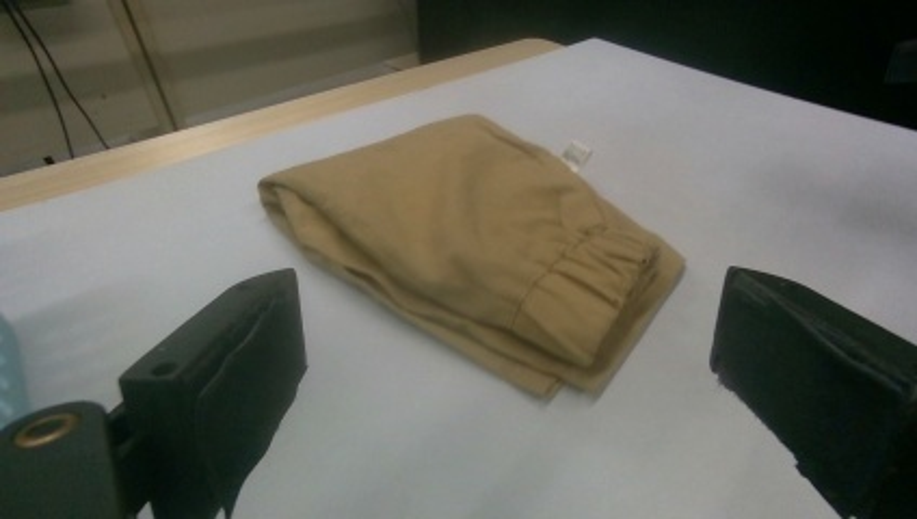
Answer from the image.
For a 12 in opening, is the garment narrow enough? Yes
